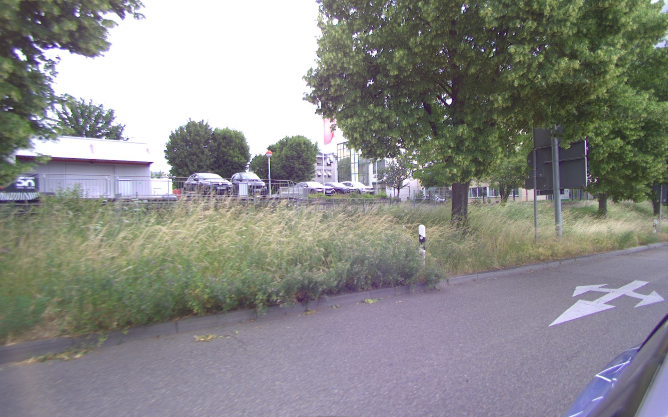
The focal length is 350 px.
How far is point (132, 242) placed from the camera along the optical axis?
18.1 feet

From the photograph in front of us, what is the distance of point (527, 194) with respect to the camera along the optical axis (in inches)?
1632

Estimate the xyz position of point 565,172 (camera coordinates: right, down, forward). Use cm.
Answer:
(928, -120, 1358)

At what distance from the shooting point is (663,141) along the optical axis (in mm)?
16676

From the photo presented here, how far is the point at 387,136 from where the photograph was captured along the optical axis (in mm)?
9087

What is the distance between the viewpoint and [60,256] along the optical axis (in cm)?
500

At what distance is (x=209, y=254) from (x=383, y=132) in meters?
5.76

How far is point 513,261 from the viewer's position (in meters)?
8.90

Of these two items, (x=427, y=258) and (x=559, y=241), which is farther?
(x=559, y=241)

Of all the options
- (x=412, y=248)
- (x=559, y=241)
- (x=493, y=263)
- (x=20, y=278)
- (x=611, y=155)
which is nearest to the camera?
(x=20, y=278)

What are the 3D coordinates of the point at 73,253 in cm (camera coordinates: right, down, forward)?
(-369, 68, 497)

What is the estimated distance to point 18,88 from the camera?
190 inches

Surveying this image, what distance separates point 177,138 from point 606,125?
175ft

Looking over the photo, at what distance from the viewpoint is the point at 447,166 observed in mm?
8956

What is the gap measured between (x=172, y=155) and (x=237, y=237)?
54222mm

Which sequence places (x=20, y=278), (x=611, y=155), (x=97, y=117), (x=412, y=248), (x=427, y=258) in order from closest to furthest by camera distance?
1. (x=20, y=278)
2. (x=412, y=248)
3. (x=427, y=258)
4. (x=611, y=155)
5. (x=97, y=117)

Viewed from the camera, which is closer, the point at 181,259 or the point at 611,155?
the point at 181,259

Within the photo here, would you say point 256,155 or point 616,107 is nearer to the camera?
point 616,107

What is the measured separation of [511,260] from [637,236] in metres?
10.5

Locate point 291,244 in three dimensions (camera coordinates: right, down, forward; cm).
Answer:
(-61, 62, 554)

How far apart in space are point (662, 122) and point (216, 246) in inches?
856

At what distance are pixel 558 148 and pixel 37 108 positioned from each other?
51.8 ft

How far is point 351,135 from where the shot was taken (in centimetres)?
915
